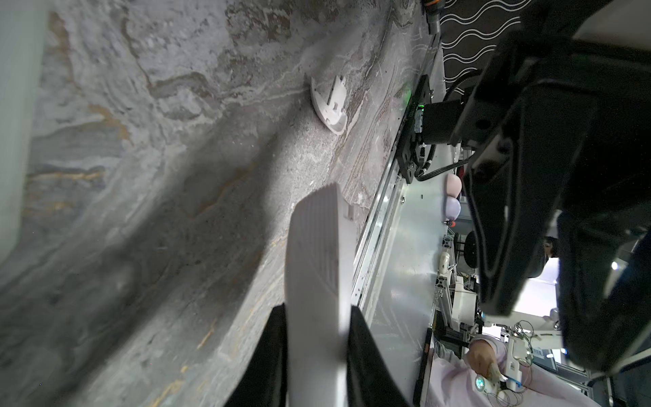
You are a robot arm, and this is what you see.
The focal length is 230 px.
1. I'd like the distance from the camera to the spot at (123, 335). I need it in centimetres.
8.8 centimeters
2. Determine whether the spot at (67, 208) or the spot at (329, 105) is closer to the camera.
the spot at (67, 208)
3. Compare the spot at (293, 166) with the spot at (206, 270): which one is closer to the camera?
the spot at (206, 270)
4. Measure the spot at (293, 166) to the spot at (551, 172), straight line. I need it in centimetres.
12.5 centimeters
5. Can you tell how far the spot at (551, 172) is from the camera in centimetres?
8.0 centimeters
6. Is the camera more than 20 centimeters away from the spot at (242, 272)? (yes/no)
no
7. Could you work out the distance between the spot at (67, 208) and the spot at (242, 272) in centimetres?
7.6 centimeters
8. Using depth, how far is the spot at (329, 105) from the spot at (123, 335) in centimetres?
17.0 centimeters
